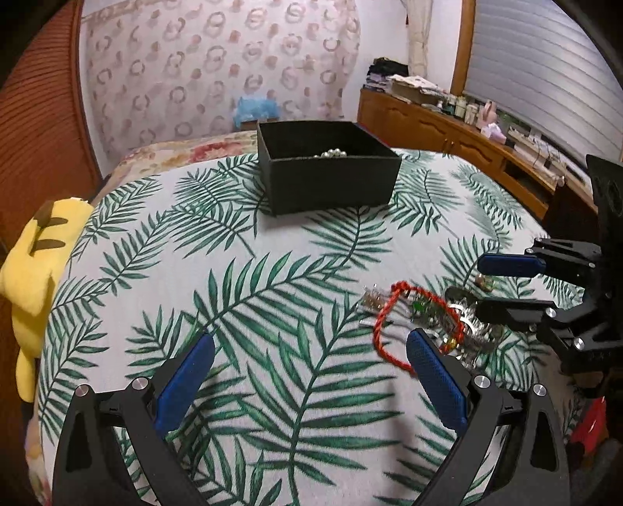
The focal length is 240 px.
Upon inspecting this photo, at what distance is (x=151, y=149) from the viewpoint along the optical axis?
97.1cm

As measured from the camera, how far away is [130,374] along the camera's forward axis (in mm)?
109

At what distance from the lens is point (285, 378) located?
0.123 meters

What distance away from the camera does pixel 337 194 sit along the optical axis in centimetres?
21.8

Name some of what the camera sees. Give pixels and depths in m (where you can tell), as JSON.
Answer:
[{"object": "yellow plush toy", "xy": [35, 280]}, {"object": "wooden cabinet", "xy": [460, 140], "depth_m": 1.105}, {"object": "red cord bracelet", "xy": [384, 334]}, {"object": "black open box", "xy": [329, 171], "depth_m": 0.196}]

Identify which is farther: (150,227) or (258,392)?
(150,227)

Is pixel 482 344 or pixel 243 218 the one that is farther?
pixel 243 218

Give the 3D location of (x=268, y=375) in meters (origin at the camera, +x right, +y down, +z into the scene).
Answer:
(-0.024, 0.062, 0.124)

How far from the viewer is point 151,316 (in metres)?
0.139

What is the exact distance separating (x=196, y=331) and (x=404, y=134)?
74.39 inches

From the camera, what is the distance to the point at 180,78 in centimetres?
121.8

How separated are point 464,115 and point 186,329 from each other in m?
1.986

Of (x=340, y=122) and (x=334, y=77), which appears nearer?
(x=340, y=122)

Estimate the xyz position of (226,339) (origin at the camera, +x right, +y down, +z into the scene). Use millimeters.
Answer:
(-52, 46, 136)

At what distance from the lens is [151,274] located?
0.163 m

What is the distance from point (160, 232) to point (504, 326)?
0.319m

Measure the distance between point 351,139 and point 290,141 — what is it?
81 mm

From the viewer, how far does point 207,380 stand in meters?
0.117
